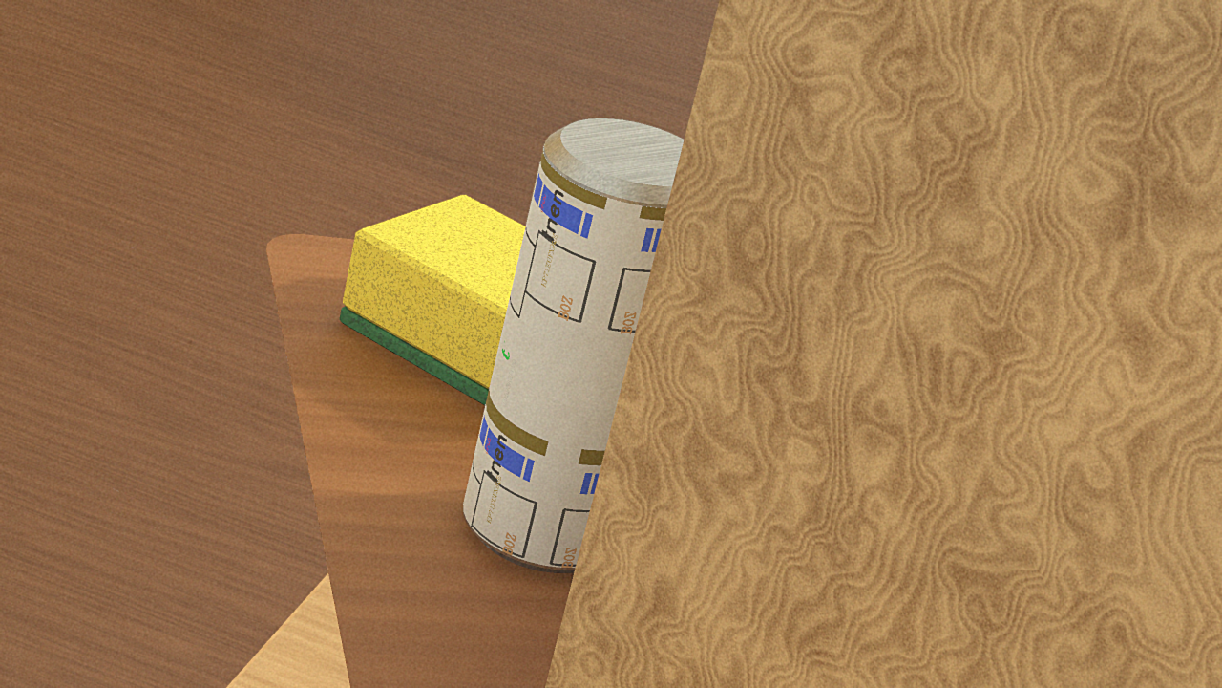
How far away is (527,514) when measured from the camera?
741 millimetres

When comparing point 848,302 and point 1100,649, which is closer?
point 1100,649

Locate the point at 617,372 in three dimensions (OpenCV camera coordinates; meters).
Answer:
(0.002, 0.008, 0.718)

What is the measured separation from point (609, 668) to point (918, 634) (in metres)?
0.106

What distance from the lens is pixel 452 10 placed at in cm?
328.8

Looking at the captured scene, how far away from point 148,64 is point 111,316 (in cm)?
63.6

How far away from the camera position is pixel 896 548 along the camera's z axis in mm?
538

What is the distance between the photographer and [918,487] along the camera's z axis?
0.530 meters

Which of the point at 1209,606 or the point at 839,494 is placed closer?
the point at 1209,606

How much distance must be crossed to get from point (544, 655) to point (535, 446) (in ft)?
0.206

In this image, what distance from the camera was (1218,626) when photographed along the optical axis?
1.570ft

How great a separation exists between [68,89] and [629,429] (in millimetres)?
2301

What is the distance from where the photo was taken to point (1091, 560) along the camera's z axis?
1.636 ft

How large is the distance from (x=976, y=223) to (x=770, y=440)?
0.082 meters

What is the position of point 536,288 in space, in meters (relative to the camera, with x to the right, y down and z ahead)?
(-0.022, -0.016, 0.715)

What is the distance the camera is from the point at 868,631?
54.8 centimetres

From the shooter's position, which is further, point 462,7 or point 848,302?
point 462,7

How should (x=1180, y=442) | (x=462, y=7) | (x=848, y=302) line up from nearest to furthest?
(x=1180, y=442) < (x=848, y=302) < (x=462, y=7)

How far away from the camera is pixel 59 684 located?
6.027 feet

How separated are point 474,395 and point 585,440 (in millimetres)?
117

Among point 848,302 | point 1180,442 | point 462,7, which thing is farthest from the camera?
point 462,7

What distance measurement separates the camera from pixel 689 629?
592mm

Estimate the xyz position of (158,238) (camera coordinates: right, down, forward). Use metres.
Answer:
(-0.466, -0.109, 2.513)
